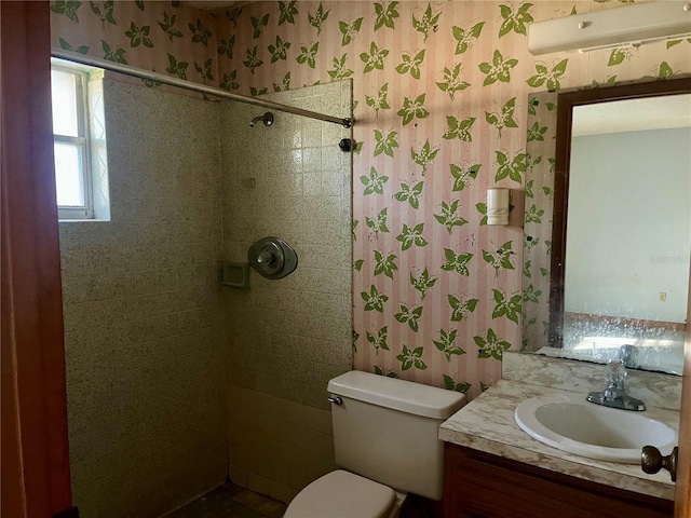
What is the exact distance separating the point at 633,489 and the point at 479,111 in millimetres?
1253

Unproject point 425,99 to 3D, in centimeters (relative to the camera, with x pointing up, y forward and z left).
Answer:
(61, 188, -31)

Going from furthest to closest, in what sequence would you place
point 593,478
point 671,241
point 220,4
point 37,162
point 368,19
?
point 220,4 > point 368,19 > point 671,241 > point 593,478 > point 37,162

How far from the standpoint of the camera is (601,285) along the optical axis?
1600 mm

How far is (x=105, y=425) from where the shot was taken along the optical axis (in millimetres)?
2059

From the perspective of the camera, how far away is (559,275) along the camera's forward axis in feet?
5.47

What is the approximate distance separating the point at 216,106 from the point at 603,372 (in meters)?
2.06

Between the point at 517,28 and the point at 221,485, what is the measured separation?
2.50 meters

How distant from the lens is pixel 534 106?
1665 mm

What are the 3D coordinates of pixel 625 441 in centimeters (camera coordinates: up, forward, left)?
(-54, 145, -83)

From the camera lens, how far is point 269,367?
243 cm

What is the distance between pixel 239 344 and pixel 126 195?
36.4 inches

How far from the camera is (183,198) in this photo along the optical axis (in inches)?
92.0

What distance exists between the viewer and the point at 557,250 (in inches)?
65.6

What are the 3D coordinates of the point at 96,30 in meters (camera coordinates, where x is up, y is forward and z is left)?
(0.92, 1.98, 1.00)

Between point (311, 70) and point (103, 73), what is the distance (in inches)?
33.6

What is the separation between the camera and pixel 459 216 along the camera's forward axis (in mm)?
1841

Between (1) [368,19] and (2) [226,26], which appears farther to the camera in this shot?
(2) [226,26]

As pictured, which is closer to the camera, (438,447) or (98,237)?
(438,447)

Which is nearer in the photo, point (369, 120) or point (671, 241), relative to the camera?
point (671, 241)

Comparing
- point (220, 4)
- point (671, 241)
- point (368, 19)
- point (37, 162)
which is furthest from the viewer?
point (220, 4)

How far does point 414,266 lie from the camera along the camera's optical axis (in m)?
1.96

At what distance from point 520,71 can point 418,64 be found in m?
0.40
